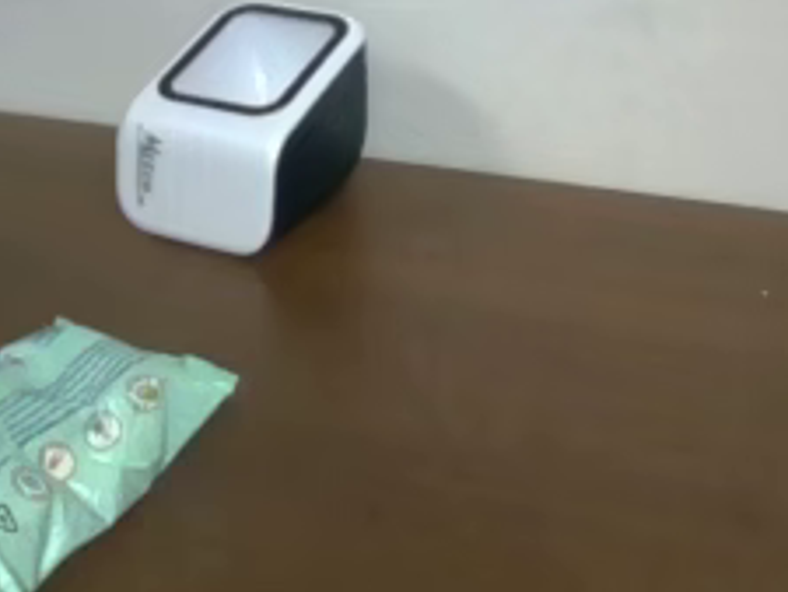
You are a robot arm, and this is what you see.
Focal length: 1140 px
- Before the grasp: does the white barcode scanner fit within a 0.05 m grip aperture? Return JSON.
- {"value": false}
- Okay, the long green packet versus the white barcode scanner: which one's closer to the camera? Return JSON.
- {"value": "long green packet"}
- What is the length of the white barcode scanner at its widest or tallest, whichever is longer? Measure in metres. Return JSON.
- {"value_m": 0.15}
